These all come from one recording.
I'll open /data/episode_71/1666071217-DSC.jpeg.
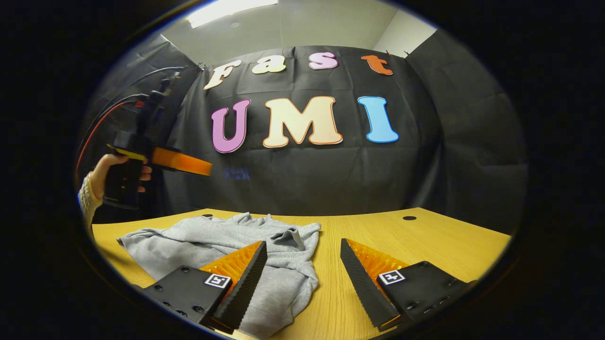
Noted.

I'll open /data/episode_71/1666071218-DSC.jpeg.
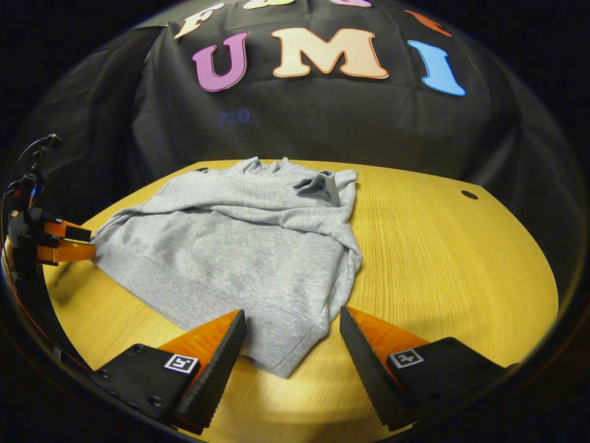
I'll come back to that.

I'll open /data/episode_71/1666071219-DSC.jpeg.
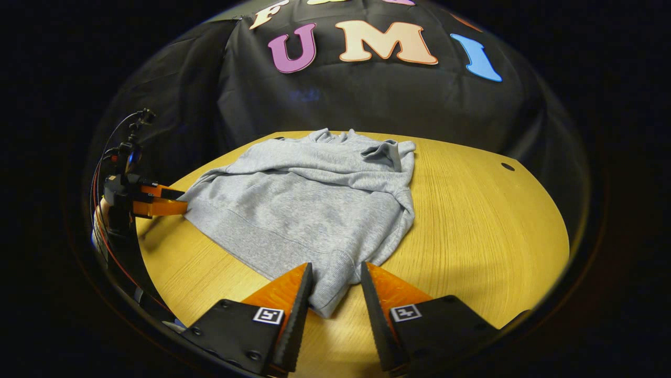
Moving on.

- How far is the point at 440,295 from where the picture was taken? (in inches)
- 4.5 in
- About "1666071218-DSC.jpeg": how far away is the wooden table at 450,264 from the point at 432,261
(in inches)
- 1.3 in
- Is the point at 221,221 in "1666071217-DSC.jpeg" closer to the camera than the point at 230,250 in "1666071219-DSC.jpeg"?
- no
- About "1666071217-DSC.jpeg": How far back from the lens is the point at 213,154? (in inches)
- 29.1 in
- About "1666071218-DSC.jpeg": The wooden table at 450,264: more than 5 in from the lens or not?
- yes
